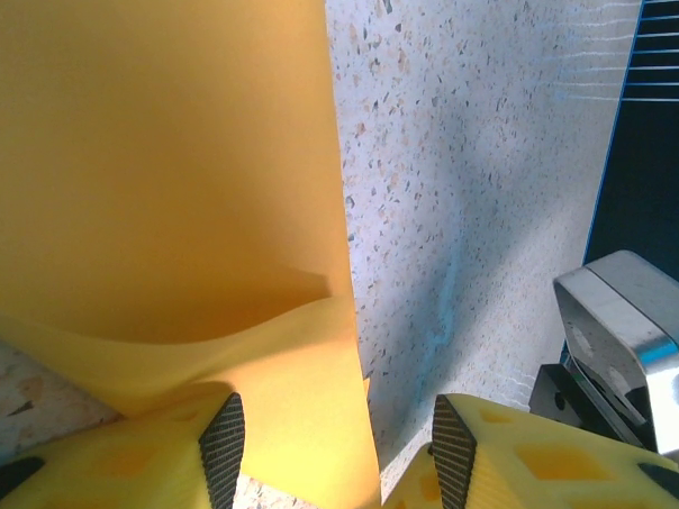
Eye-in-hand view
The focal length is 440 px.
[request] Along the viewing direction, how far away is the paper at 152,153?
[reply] The camera is 6.9cm from the paper at 152,153.
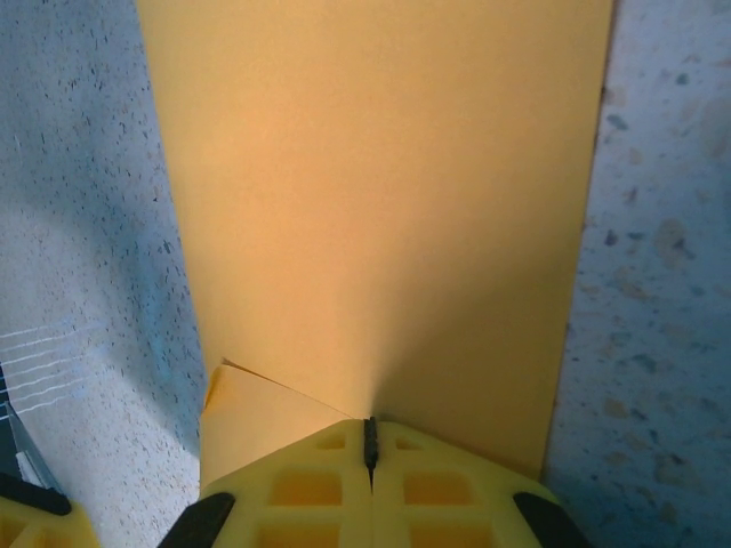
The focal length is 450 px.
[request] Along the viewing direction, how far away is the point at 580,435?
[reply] The camera is 6.5cm from the point at 580,435.
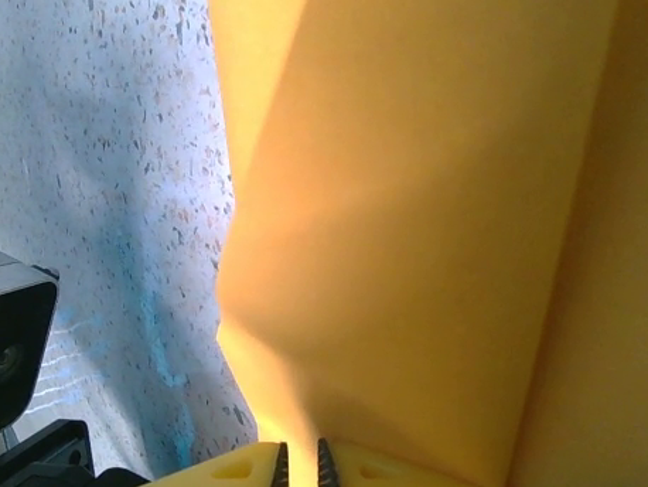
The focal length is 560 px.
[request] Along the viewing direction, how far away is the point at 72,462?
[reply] The camera is 17.5cm from the point at 72,462.
